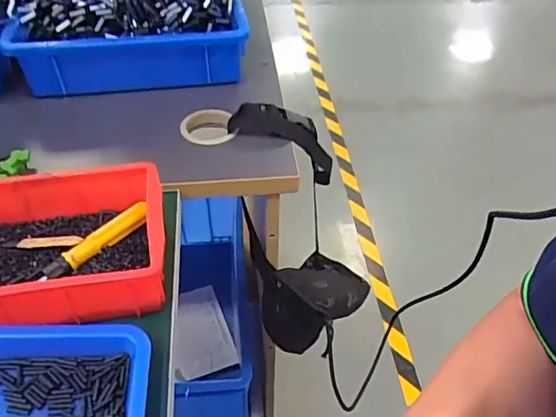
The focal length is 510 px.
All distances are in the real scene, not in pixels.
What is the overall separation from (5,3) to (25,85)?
99mm

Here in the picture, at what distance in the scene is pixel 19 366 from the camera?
377 mm

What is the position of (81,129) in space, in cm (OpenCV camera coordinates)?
(-27.0, -10.9, 71.3)

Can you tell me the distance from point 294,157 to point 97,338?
31.4 centimetres

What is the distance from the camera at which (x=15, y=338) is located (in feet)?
1.225

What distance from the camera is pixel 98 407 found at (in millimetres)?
362

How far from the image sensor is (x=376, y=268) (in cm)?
145.8

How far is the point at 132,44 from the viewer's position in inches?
23.56

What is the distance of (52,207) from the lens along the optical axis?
474 millimetres

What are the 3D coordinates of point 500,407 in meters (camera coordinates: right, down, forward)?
(0.138, 0.124, 0.314)

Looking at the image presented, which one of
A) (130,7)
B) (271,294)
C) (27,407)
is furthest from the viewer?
(271,294)

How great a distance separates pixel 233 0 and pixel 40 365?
0.467m

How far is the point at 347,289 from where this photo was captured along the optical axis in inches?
29.58

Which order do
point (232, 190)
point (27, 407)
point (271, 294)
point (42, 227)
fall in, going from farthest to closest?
1. point (271, 294)
2. point (232, 190)
3. point (42, 227)
4. point (27, 407)

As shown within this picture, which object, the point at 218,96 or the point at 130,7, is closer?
the point at 130,7

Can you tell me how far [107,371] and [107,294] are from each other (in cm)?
5.7

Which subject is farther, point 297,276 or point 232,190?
point 297,276

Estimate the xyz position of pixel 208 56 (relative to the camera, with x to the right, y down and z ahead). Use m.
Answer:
(-0.089, -0.194, 0.656)

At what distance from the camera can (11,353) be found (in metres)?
0.376

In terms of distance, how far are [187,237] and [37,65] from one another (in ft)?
2.429

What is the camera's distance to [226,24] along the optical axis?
0.679 m

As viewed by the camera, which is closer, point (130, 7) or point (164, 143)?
point (130, 7)

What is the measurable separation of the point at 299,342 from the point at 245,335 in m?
0.462
